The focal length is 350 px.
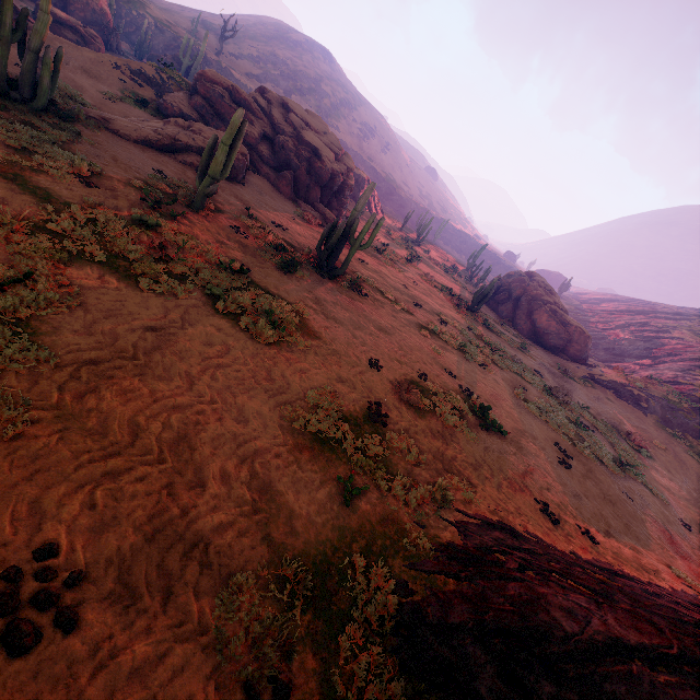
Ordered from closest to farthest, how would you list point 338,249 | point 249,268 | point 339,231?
point 249,268 < point 339,231 < point 338,249

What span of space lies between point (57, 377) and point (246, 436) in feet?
8.64

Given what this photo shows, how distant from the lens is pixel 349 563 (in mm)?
4816

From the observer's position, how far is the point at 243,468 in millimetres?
5117

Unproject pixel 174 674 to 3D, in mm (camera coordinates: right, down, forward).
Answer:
(-1556, 2874, 3102)

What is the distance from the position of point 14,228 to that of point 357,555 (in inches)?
325

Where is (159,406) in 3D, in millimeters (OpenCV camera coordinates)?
(-2825, 834, 5180)

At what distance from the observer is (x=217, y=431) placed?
538 centimetres

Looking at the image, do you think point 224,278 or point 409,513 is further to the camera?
point 224,278

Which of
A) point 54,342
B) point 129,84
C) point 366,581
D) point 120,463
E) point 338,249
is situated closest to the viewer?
point 120,463

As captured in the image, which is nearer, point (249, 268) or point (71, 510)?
point (71, 510)

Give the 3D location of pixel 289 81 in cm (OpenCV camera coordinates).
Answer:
(-1115, -4934, 6431)

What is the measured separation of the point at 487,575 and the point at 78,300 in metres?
7.62

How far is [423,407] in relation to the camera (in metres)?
9.74

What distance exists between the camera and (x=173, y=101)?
778 inches

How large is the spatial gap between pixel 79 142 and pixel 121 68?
46.7 feet

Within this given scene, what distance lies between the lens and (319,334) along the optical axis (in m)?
9.94

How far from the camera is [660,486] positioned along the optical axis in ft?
55.0

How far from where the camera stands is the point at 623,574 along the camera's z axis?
7676 millimetres

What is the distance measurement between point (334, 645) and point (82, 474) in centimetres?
342

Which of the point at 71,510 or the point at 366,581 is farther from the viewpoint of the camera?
the point at 366,581

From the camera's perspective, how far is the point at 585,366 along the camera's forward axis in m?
29.8

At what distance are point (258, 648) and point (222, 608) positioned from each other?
0.53 m
